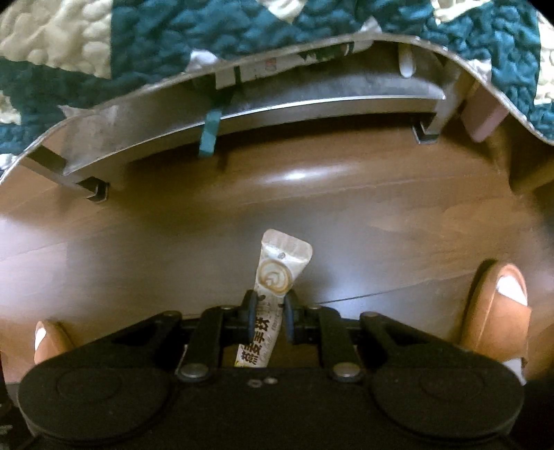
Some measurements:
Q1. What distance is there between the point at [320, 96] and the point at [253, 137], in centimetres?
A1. 13.7 centimetres.

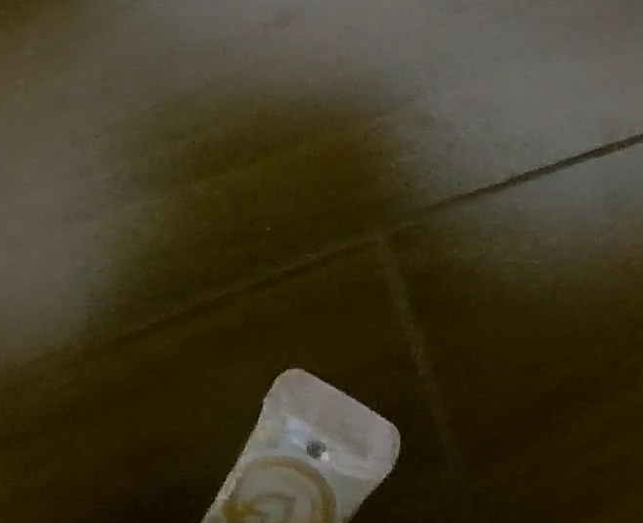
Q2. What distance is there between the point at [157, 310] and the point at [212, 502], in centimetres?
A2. 4.6 centimetres.

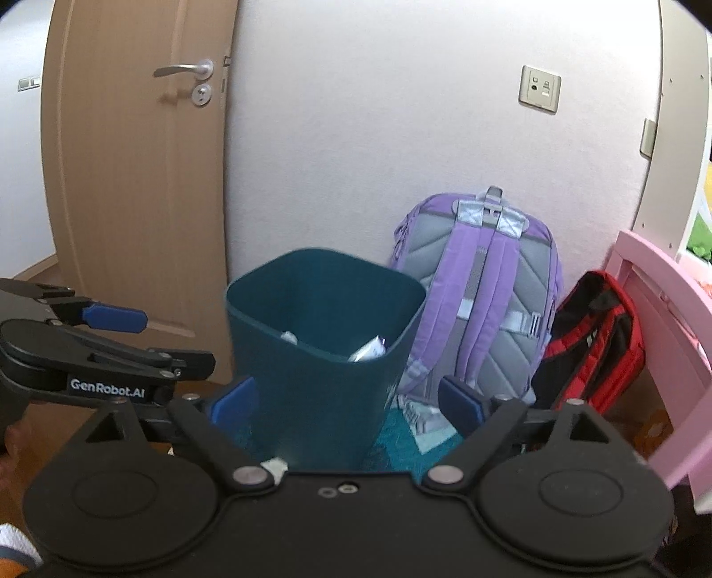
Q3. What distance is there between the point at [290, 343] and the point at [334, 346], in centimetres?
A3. 26.9 centimetres.

